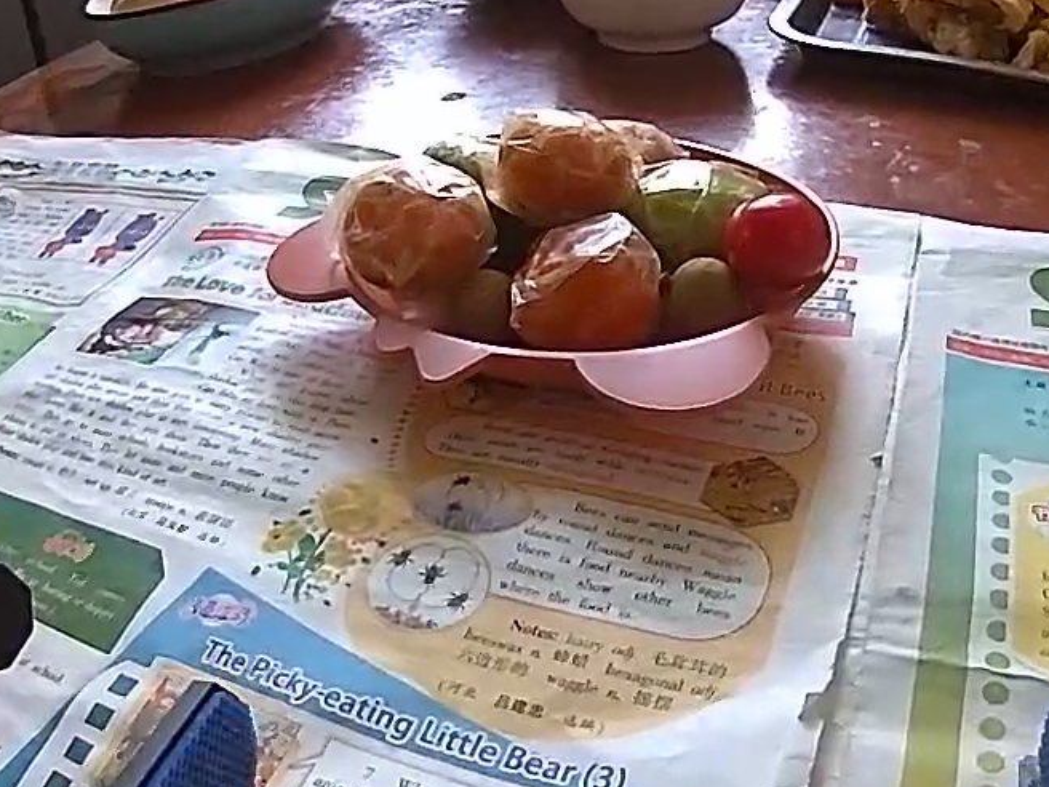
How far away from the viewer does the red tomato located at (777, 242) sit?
9.9 inches
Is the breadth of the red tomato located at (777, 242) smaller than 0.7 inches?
no
